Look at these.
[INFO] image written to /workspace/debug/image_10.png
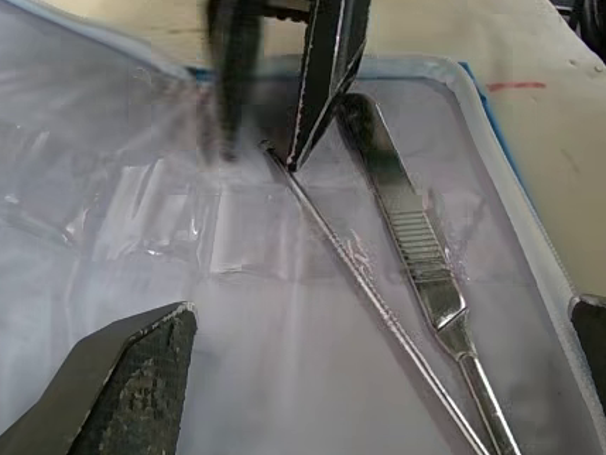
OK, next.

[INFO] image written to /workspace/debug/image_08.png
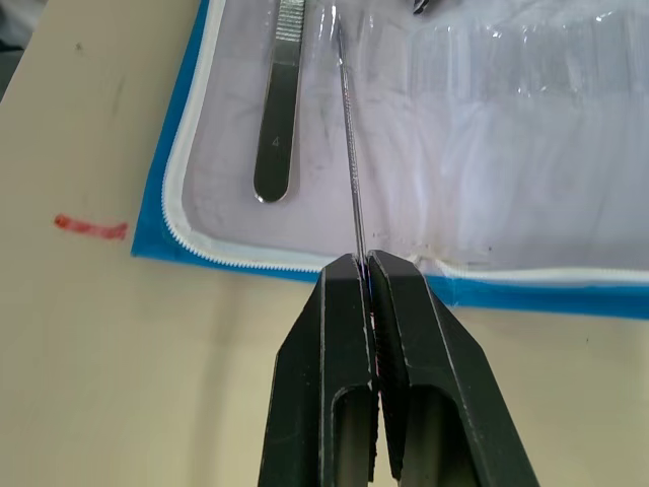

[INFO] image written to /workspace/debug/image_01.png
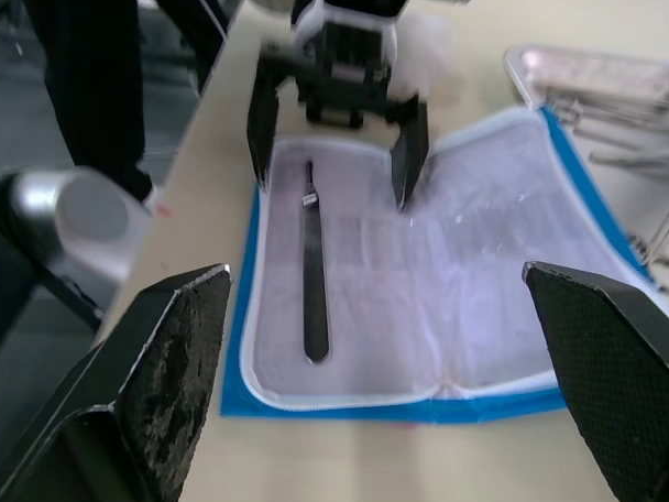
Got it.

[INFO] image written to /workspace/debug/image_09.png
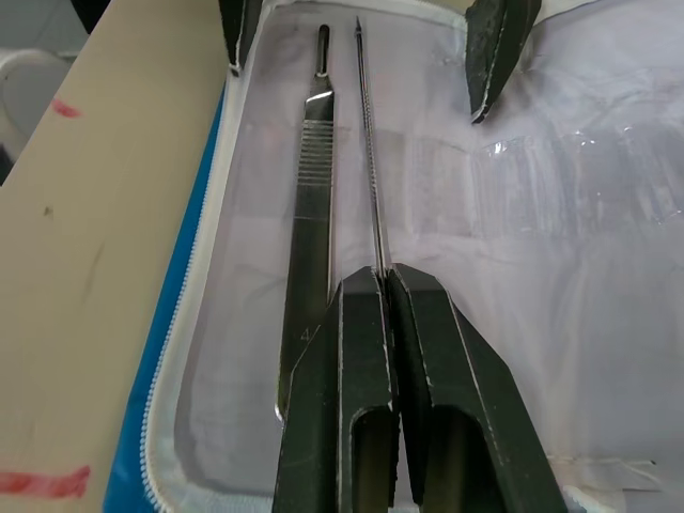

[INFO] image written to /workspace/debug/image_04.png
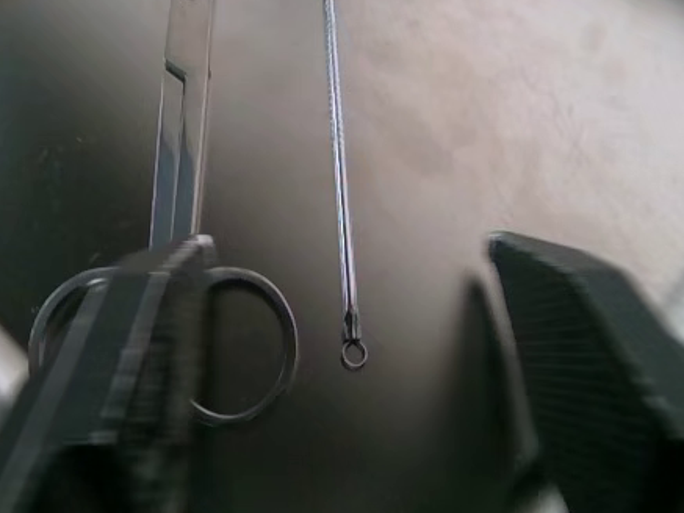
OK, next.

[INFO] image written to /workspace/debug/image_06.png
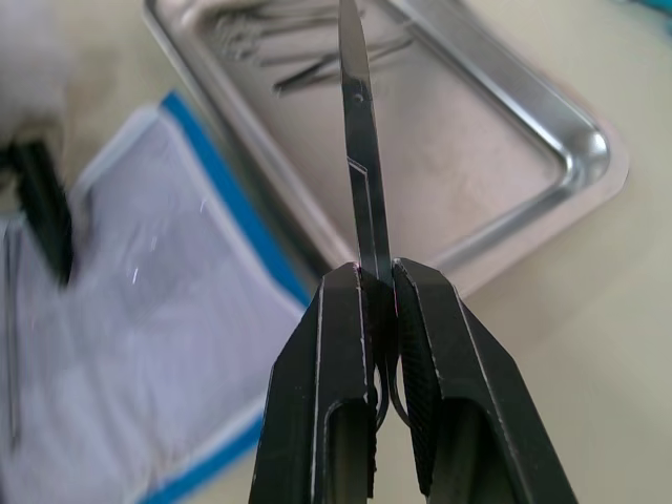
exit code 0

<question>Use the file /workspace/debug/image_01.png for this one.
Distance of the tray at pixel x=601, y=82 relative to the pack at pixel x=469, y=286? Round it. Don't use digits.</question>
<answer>thirty-one centimetres</answer>
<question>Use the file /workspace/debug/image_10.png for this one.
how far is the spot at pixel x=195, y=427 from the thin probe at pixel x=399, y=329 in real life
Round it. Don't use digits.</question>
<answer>four centimetres</answer>
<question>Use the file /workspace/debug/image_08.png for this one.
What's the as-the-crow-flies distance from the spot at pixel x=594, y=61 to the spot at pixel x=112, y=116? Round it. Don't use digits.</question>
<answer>eighteen centimetres</answer>
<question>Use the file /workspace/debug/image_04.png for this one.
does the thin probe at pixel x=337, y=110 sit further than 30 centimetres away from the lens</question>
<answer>nope</answer>
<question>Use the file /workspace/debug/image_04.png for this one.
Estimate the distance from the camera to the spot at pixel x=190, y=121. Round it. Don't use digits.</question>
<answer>twelve centimetres</answer>
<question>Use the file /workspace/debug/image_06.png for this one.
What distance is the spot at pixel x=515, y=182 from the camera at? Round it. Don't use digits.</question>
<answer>twenty-six centimetres</answer>
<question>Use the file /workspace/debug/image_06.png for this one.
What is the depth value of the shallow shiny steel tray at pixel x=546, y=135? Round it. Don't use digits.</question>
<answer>twenty-seven centimetres</answer>
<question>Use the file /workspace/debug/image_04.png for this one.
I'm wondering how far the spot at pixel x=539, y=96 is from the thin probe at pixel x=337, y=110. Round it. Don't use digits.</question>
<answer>four centimetres</answer>
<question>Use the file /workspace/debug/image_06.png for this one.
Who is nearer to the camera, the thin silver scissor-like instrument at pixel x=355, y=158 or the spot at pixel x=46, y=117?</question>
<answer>the thin silver scissor-like instrument at pixel x=355, y=158</answer>
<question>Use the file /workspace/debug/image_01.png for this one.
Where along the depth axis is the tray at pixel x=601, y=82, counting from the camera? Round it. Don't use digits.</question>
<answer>thirty-nine centimetres</answer>
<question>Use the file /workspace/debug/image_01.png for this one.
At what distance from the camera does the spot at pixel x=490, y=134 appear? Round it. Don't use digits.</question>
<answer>twenty-seven centimetres</answer>
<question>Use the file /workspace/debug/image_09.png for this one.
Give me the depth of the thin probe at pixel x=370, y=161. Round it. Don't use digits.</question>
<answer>twelve centimetres</answer>
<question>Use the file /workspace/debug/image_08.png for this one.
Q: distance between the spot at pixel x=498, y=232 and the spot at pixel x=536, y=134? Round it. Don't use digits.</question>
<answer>four centimetres</answer>
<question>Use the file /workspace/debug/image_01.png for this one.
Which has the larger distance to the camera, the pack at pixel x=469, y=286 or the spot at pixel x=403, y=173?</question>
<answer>the spot at pixel x=403, y=173</answer>
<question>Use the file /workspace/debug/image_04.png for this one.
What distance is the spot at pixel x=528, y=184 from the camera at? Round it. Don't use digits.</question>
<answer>twelve centimetres</answer>
